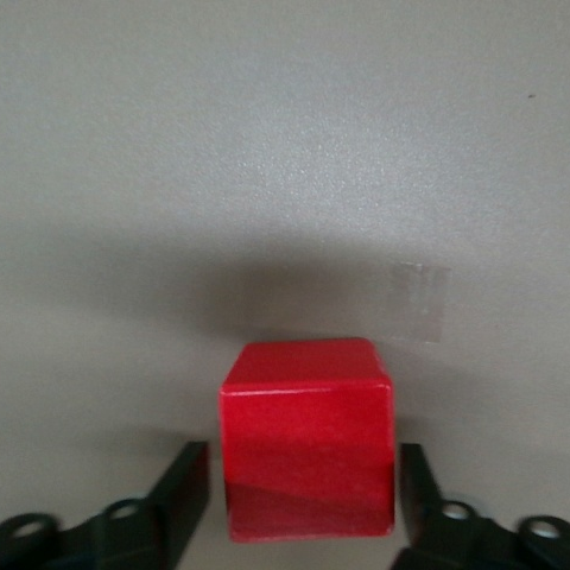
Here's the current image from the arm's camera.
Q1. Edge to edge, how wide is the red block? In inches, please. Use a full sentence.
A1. For the red block, the width is 1.9in.

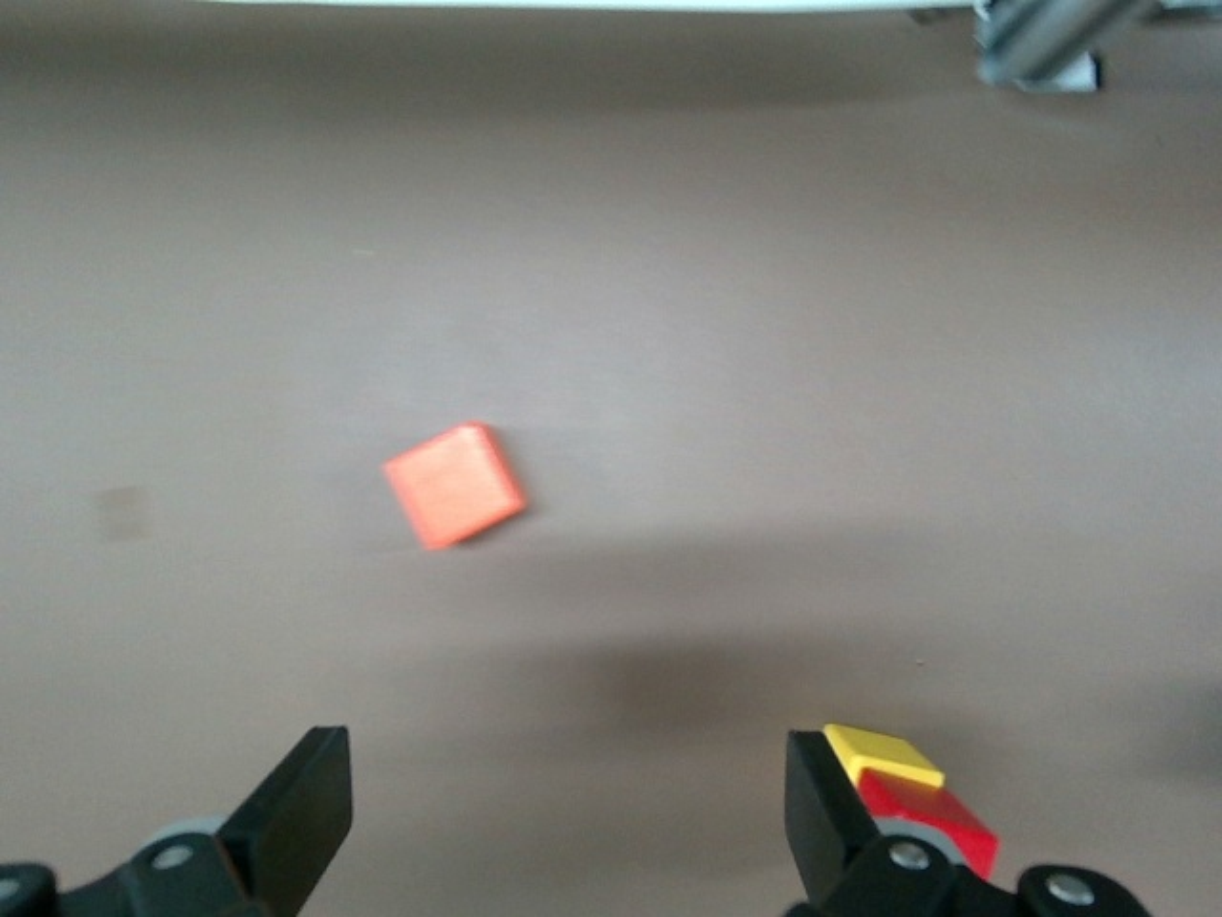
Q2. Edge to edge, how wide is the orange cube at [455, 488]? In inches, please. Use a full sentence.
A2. For the orange cube at [455, 488], the width is 2.2in.

